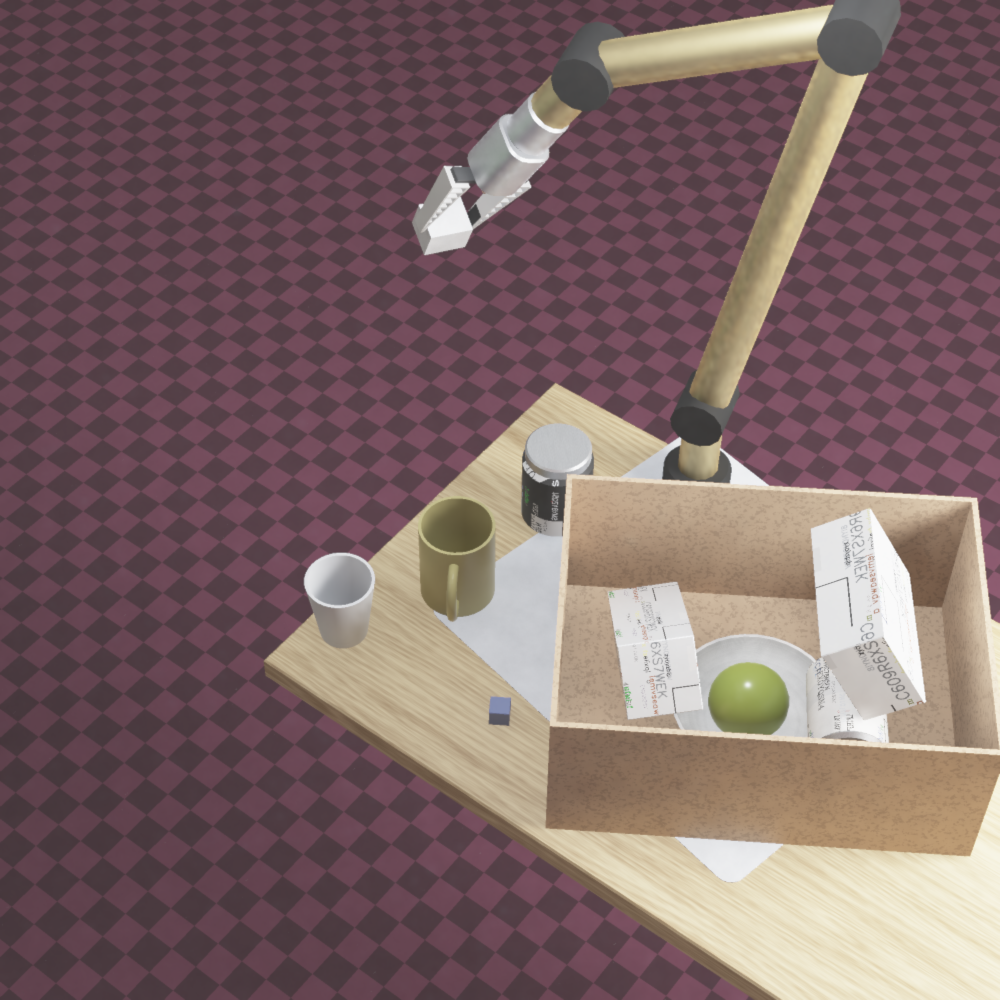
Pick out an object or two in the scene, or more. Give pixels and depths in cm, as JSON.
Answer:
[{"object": "box", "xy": [866, 615], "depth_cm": 174.8}, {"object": "cup", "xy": [341, 598], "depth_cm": 201.7}]

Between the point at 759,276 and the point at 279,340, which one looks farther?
the point at 279,340

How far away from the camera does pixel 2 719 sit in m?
2.858

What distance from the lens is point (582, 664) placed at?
1.984 metres

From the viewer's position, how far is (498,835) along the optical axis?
2.734 m

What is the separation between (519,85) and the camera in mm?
3856

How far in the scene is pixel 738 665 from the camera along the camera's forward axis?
1891 millimetres

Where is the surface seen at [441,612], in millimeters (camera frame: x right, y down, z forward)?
(-60, 116, 2027)

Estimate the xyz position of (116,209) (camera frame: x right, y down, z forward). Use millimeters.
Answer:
(-705, -534, 3605)

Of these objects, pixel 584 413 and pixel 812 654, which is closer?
pixel 812 654

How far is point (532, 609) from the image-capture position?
6.673ft

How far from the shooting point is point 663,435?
323.8 cm

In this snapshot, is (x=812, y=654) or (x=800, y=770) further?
(x=812, y=654)

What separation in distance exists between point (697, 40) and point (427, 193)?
195.2 cm

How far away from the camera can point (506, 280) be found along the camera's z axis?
3.484m

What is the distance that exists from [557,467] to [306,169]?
181.3 centimetres

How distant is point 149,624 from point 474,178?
1272 mm

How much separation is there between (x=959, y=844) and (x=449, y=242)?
777 mm
